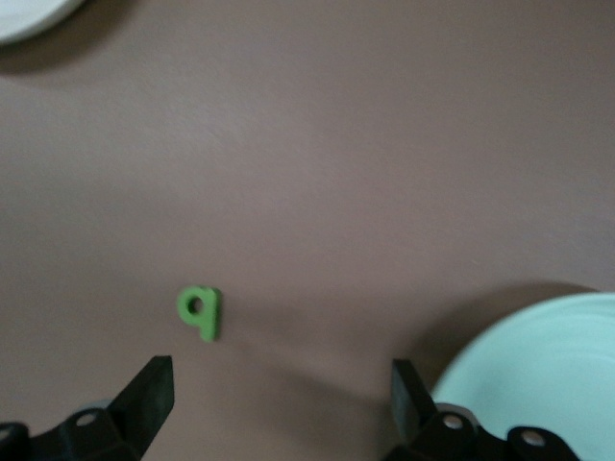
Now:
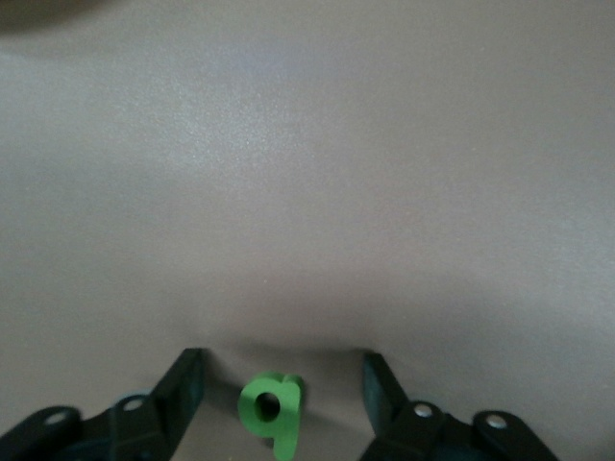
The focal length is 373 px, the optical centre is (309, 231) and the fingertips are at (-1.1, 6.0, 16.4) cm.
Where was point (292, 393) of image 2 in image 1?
[211, 296]
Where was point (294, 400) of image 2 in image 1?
[212, 301]
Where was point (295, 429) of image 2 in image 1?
[213, 320]
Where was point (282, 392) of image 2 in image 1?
[203, 295]
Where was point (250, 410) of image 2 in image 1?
[183, 306]
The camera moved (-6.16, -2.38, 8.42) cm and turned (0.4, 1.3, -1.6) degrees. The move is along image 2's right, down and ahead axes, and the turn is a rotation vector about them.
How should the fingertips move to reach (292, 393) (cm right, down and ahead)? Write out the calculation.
In image 1: (211, 296)
Lens distortion: small
Corrected for the turn = (211, 296) rotated by (-0.4, -1.3, 1.6) degrees = (200, 296)
Disparity in y = 296 - 393 = -97 px
Pixels from centre = 296 - 231 = 65 px
Depth = (focal length * move down - pixels from centre * move ahead) / disparity = (373 * (-2.38) - 65 * 8.42) / (-97) = (-887.74 - 547.3) / (-97) = -1435.04 / (-97) = 14.8 cm
Right of the camera = (x - centre x) * depth / focal length = (292 - 309) * 14.8 / 373 = -0.7 cm
Down from the camera = (y - centre y) * depth / focal length = (393 - 231) * 14.8 / 373 = 6.4 cm
Offset = (right, down, depth) - fingertips = (-0.7, 6.4, 14.8) - (-1.1, 6.0, 16.4) = (0.4, 0.4, -1.6) cm
Between the fingers? yes
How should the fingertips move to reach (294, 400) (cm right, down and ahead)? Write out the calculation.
In image 1: (212, 301)
Lens distortion: small
Corrected for the turn = (212, 301) rotated by (-0.4, -1.3, 1.6) degrees = (201, 301)
Disparity in y = 301 - 400 = -99 px
Pixels from centre = 301 - 231 = 70 px
Depth = (focal length * move down - pixels from centre * move ahead) / disparity = (373 * (-2.38) - 70 * 8.42) / (-99) = (-887.74 - 589.4) / (-99) = -1477.14 / (-99) = 14.9 cm
Right of the camera = (x - centre x) * depth / focal length = (294 - 309) * 14.9 / 373 = -0.6 cm
Down from the camera = (y - centre y) * depth / focal length = (400 - 231) * 14.9 / 373 = 6.8 cm
Offset = (right, down, depth) - fingertips = (-0.6, 6.8, 14.9) - (-1.1, 6.0, 16.4) = (0.5, 0.8, -1.5) cm
Between the fingers? yes
